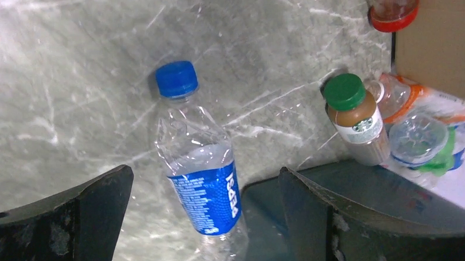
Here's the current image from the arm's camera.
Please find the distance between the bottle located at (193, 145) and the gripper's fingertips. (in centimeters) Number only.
8
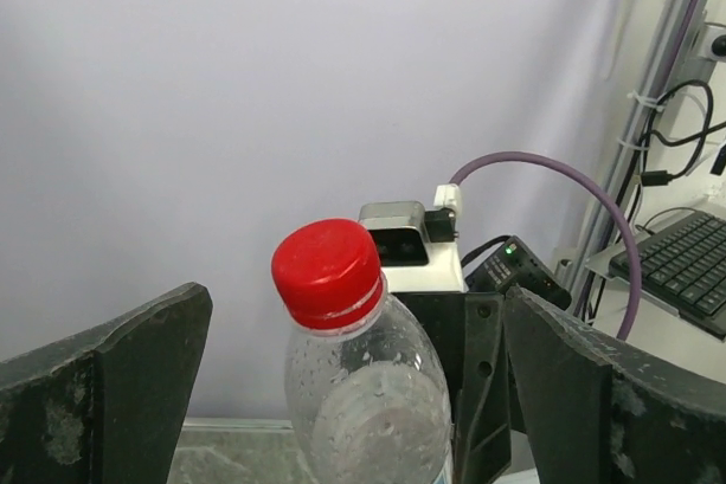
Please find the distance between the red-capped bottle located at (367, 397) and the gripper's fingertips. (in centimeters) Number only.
4
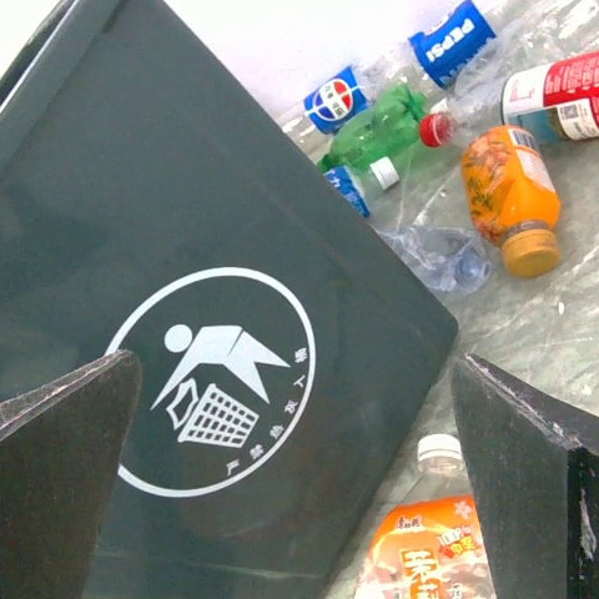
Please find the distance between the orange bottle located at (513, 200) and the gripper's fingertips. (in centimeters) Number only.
31
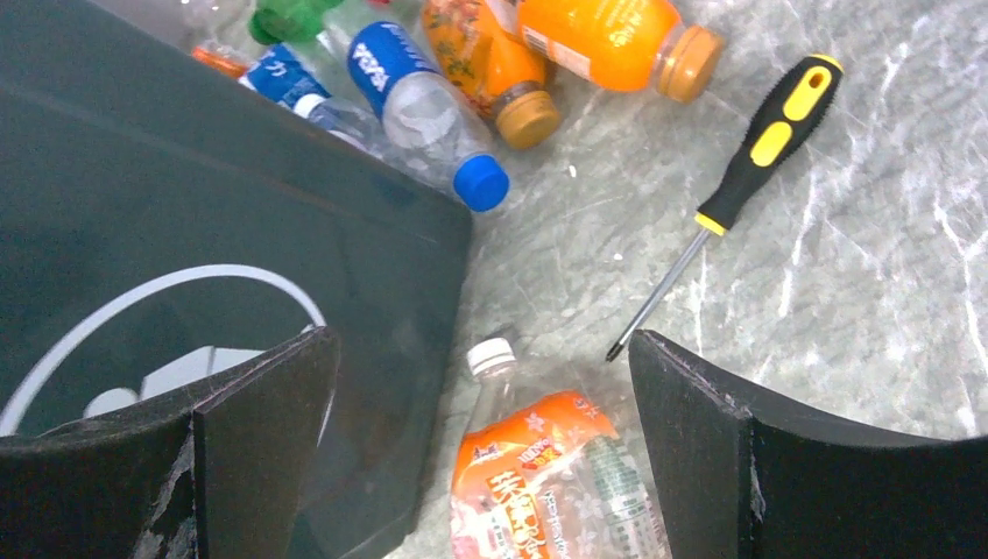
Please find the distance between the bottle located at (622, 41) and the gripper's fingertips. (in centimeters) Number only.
21
